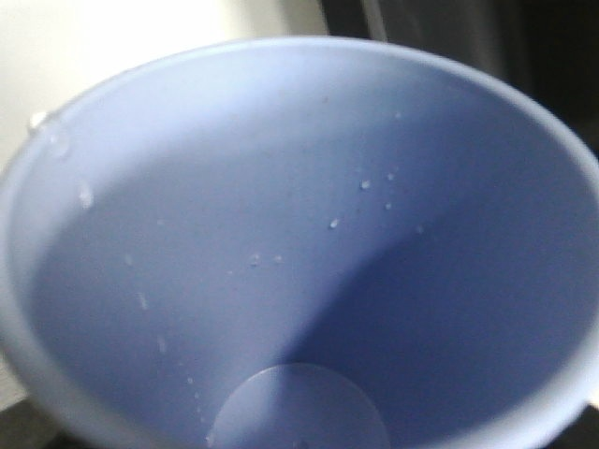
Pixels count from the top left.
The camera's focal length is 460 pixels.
Distance from camera: which is greater, the spot at pixel column 262, row 259 or the spot at pixel column 53, row 427? the spot at pixel column 262, row 259
Distance from camera: which is greater, the spot at pixel column 62, row 157 or the spot at pixel column 23, row 354? the spot at pixel column 62, row 157
Could you estimate how far the spot at pixel column 22, row 163 is from the camera? approximately 81mm
I'd like the distance from the camera to the spot at pixel column 40, row 148. approximately 84mm
depth from camera for the spot at pixel column 560, row 230 approximately 80mm
Estimate the distance that separates the spot at pixel column 560, row 230 and the spot at pixel column 62, row 157. approximately 91mm
